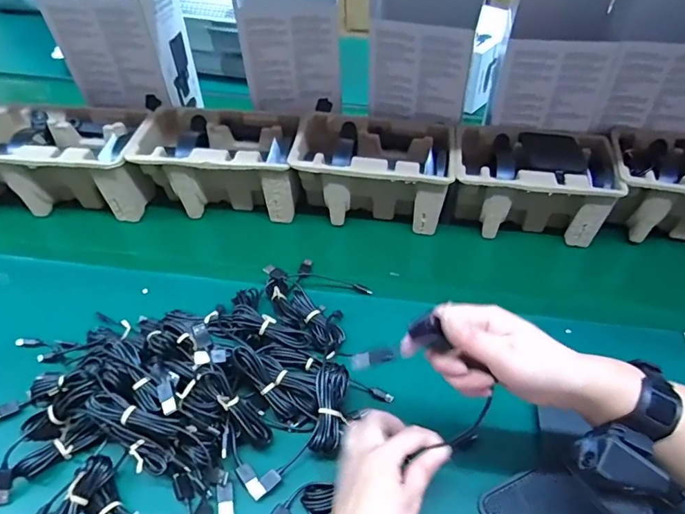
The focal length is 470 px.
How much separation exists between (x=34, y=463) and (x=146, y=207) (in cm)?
40.8

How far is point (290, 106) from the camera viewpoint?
808 mm

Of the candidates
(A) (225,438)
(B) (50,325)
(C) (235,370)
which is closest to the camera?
(A) (225,438)

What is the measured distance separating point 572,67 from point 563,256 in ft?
0.867

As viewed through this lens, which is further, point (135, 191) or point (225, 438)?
point (135, 191)

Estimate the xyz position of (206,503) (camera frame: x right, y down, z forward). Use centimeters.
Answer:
(-12.5, 23.0, 42.7)

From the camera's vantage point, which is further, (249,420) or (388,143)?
(388,143)

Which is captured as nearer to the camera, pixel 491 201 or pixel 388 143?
pixel 491 201

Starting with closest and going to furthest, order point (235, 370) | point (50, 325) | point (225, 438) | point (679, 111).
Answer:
point (225, 438), point (235, 370), point (50, 325), point (679, 111)

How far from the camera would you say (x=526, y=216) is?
690 millimetres

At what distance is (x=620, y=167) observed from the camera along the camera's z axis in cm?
63.2

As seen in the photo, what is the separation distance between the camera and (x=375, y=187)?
2.244 feet

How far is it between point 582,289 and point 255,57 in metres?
0.624

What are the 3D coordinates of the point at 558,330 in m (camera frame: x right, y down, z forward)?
(0.273, 0.093, 0.568)

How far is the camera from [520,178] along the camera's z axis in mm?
623

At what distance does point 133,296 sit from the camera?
0.615 metres

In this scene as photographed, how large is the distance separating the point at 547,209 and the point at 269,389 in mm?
474

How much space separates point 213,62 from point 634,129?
2.667 feet

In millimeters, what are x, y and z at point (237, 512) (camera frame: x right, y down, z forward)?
(-96, 236, 419)

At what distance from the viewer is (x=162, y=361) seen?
1.565ft

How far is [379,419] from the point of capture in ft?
1.299

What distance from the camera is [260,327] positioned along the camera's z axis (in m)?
0.532

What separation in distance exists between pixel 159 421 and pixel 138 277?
26.5 cm
